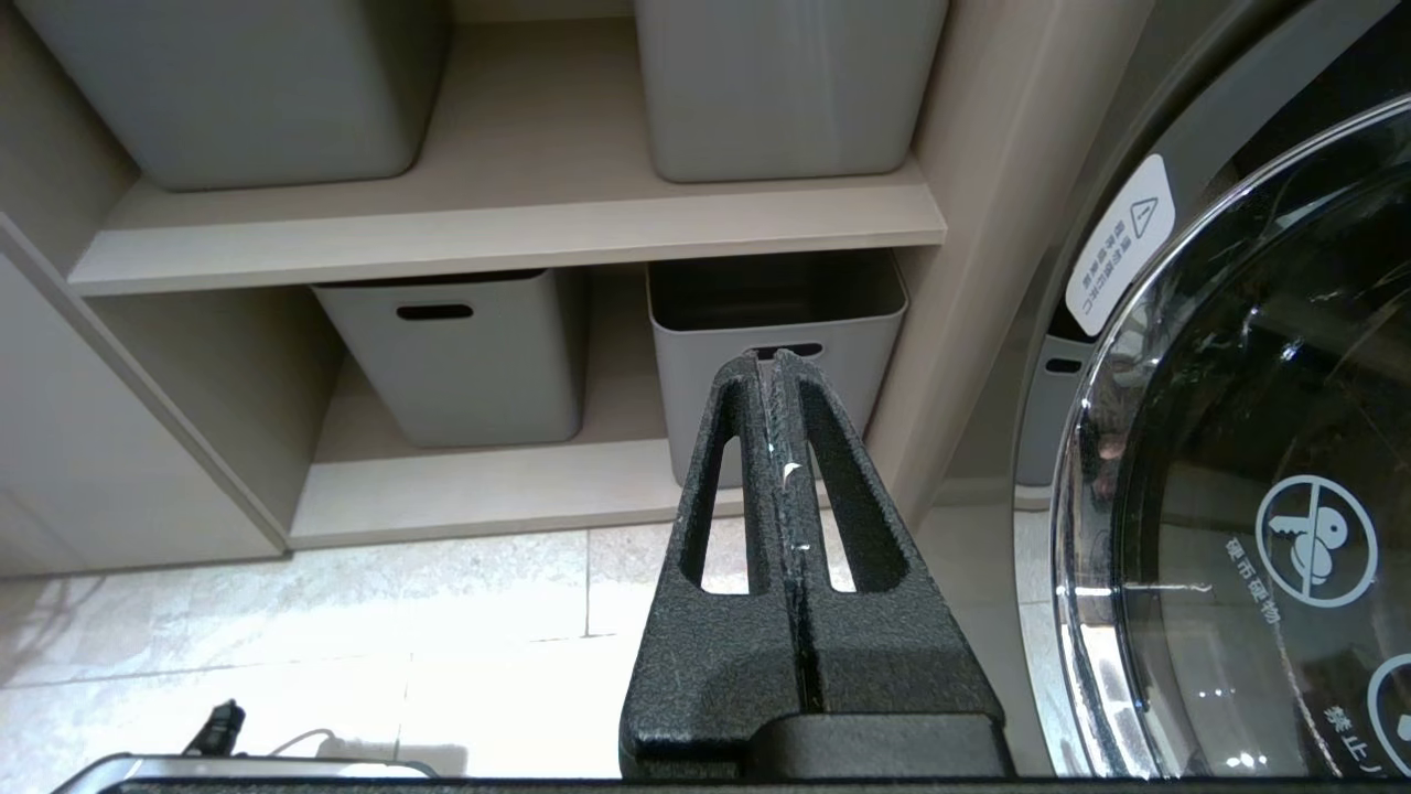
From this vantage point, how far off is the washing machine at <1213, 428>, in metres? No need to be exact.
0.37 m
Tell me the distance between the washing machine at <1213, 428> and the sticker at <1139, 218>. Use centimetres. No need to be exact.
12 cm
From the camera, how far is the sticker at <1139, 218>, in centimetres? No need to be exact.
34 cm
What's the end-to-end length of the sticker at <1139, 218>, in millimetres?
81 mm
